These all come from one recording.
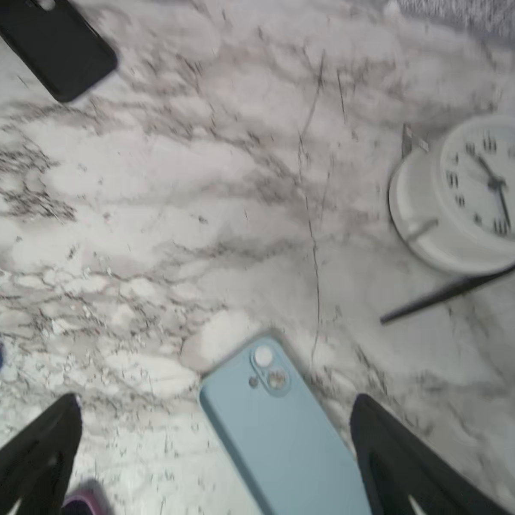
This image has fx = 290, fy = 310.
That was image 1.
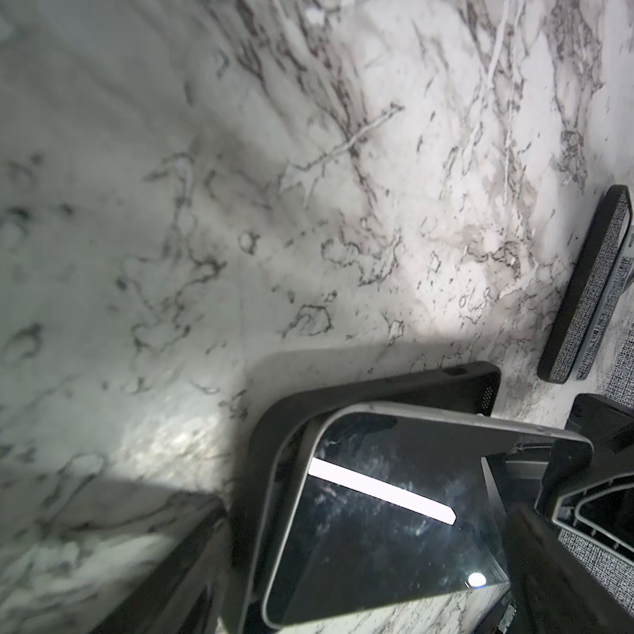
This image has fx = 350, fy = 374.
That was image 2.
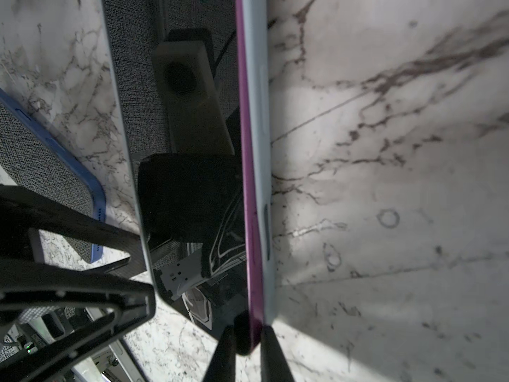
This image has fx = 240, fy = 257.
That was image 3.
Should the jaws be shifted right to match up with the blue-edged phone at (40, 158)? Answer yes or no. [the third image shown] no
